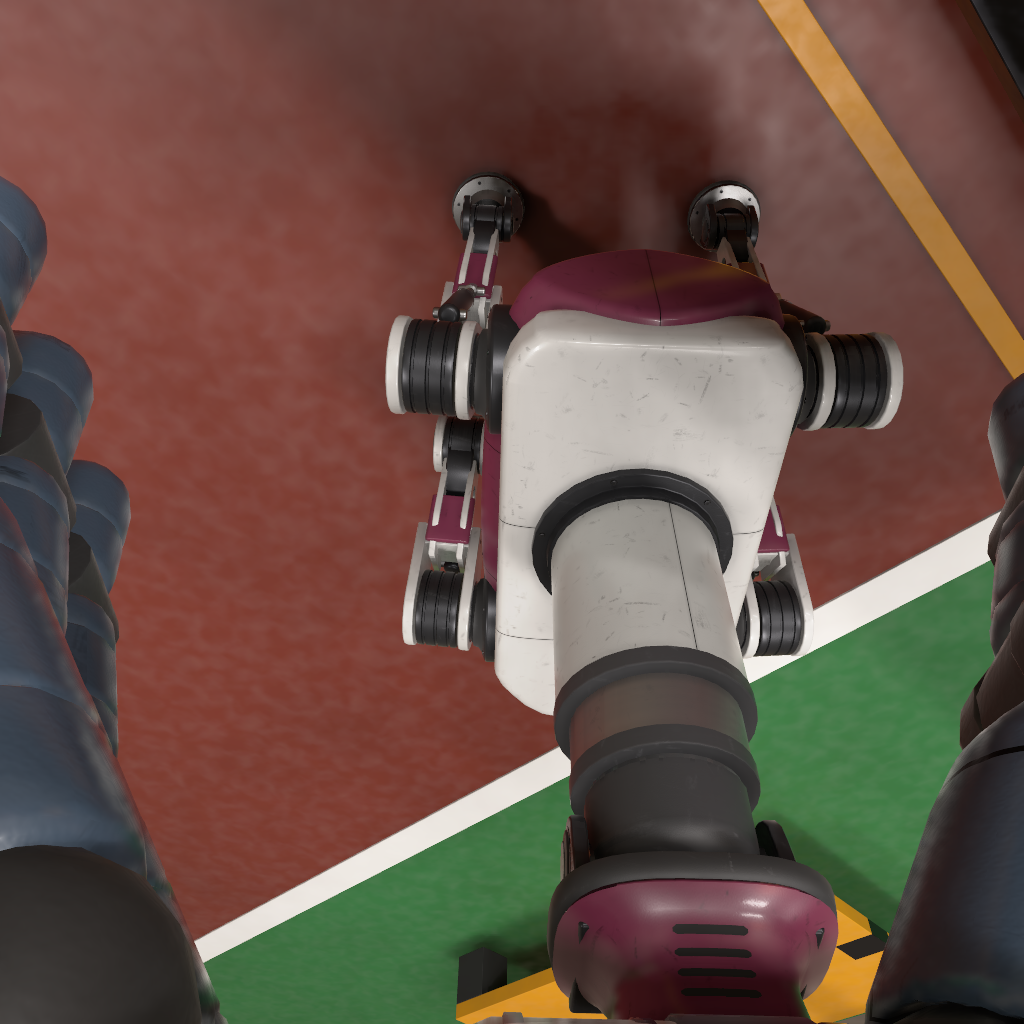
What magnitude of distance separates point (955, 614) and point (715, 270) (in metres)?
1.21

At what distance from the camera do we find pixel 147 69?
112.9 centimetres

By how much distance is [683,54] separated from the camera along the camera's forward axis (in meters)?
1.11

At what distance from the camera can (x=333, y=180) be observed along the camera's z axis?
1215 millimetres

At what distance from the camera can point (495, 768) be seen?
6.849ft

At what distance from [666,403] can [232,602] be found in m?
1.20

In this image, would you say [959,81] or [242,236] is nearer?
[959,81]

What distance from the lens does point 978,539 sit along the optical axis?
63.40 inches

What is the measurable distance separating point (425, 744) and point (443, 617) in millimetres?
1065

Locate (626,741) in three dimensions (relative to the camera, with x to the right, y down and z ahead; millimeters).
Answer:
(82, 164, 645)

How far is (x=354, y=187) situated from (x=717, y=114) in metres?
0.48

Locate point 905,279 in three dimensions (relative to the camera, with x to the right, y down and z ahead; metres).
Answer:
(0.565, -0.334, 1.298)

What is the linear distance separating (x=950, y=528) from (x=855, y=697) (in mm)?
479

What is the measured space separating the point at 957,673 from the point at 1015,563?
1979mm

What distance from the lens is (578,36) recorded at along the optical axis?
1.10m

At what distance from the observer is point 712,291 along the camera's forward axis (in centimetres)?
79.9

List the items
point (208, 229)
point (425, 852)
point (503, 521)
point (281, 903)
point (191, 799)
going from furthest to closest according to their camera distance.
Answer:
point (281, 903), point (425, 852), point (191, 799), point (208, 229), point (503, 521)

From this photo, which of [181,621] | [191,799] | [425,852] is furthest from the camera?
[425,852]

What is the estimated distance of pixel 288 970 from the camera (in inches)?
110.07

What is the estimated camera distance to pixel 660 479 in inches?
32.65

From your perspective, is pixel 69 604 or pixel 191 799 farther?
pixel 191 799

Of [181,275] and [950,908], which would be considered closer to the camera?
[950,908]

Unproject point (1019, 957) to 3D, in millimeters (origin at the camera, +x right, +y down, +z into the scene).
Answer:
(35, 31, 62)
